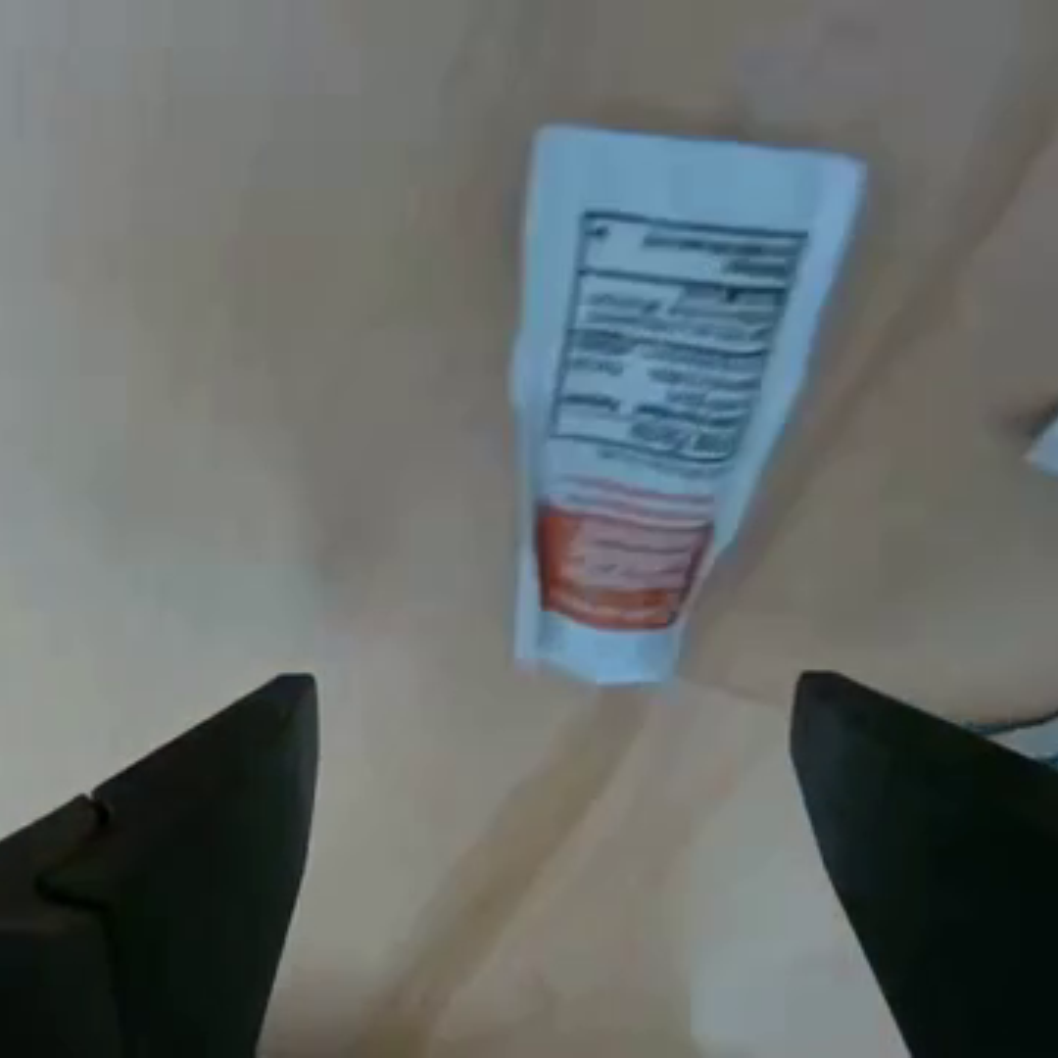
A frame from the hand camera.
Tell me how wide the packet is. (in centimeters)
roughly 2.7 cm
